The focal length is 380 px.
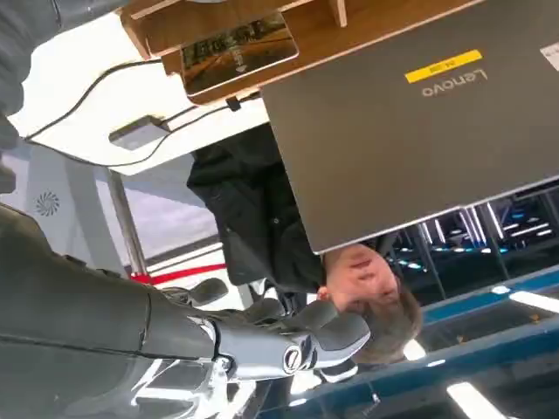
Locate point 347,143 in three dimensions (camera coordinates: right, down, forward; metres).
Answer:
(0.065, -0.064, 0.369)

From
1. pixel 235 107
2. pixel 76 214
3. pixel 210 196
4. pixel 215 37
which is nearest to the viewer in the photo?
pixel 215 37

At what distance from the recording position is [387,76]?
1.278ft

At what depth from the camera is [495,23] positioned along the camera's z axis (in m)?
0.385

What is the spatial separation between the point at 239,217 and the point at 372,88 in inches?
22.89

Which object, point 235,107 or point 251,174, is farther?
point 251,174

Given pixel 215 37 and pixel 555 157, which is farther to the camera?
pixel 555 157

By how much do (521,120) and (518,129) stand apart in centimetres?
1.1

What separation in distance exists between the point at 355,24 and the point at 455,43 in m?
0.227

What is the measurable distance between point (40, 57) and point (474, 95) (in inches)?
16.45

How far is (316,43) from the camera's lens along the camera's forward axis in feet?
0.715

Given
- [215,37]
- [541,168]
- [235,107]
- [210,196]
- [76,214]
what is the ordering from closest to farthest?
1. [215,37]
2. [541,168]
3. [235,107]
4. [210,196]
5. [76,214]

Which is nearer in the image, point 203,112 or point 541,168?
point 541,168

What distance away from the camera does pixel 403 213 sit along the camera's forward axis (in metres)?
0.327

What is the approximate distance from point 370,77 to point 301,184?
139mm

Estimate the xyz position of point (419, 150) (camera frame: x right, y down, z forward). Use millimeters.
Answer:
(128, -54, 347)

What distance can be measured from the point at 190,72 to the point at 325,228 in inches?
7.57

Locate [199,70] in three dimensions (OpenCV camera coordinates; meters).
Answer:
(-0.039, -0.068, 0.183)

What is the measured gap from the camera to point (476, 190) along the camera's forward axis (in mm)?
320

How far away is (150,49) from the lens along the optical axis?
0.194 meters

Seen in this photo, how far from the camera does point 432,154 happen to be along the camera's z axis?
34.3 cm

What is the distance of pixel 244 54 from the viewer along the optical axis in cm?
18.2

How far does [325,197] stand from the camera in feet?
1.144
